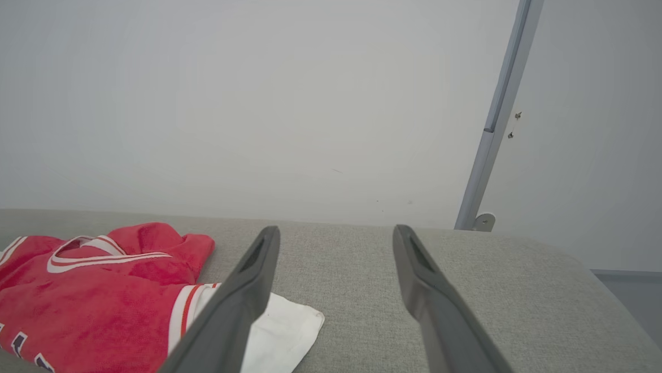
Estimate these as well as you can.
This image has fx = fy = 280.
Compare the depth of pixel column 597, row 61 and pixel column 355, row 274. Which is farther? Pixel column 597, row 61.
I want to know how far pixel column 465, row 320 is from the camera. ~6.8 cm.
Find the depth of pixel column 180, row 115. ~49.1 cm.
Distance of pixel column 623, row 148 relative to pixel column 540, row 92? ~21.9 cm.
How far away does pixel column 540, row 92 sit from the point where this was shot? ~47.6 cm.
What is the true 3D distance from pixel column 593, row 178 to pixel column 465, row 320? ~69.0 cm.
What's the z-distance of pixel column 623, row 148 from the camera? ~51.2 cm.
